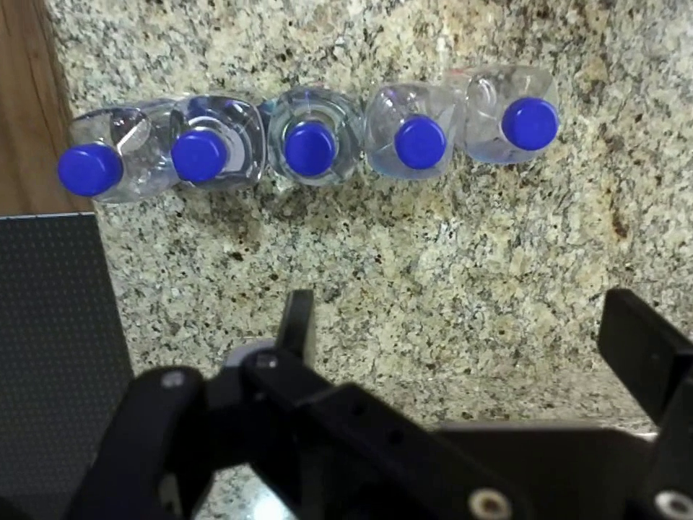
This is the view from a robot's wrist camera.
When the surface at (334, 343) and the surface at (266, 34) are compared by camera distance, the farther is the surface at (334, 343).
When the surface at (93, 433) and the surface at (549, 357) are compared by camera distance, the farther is the surface at (93, 433).
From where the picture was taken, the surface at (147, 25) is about 46 cm away.
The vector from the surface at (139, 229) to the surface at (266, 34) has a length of 22 cm.
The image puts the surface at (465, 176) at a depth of 50 cm.
